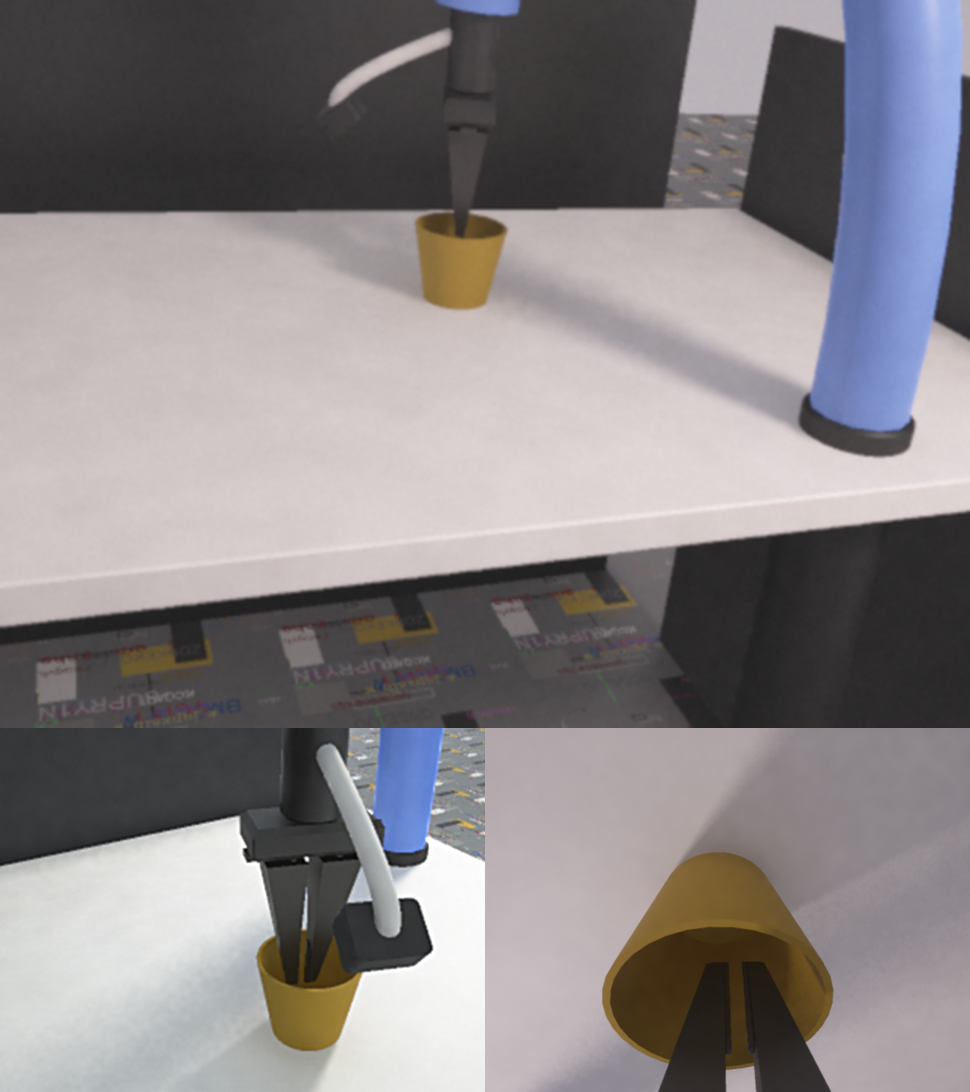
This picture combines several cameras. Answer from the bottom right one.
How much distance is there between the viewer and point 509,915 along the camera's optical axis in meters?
0.196

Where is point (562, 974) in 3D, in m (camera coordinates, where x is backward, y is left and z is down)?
(-0.226, 0.110, 0.043)

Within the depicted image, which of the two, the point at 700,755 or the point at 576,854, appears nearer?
the point at 700,755

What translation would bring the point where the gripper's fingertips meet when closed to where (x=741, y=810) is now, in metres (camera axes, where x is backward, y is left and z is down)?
(-0.011, -0.003, -0.073)

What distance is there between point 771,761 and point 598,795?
0.266 ft

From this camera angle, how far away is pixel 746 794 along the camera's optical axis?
0.523ft

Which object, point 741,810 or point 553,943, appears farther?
point 553,943

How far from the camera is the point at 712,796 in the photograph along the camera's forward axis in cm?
15.9

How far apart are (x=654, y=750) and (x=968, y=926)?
20.8 cm

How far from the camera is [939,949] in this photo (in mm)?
222

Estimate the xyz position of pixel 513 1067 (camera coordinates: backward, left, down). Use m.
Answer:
(-0.290, 0.183, 0.135)

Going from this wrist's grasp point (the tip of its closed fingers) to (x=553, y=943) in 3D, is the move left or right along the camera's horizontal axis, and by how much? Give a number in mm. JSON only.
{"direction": "left", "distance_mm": 112}

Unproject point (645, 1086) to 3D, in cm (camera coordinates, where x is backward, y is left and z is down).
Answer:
(-31.4, 7.6, 16.3)

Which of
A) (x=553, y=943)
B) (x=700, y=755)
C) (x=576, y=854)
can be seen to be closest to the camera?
(x=700, y=755)

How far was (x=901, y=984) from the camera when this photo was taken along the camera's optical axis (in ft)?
0.790

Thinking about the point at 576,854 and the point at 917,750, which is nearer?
the point at 917,750

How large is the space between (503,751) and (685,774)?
78mm

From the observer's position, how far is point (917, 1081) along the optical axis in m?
0.322

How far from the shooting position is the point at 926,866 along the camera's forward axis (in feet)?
0.608

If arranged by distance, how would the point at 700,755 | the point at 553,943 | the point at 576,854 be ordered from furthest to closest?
the point at 553,943 > the point at 576,854 > the point at 700,755

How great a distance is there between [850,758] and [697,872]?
8.5 cm

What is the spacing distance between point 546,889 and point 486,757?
0.068 metres

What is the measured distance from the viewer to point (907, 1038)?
0.919 ft

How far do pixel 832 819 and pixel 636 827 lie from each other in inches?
3.82

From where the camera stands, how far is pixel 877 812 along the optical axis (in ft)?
0.546

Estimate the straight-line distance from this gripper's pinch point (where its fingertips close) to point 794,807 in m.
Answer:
0.080
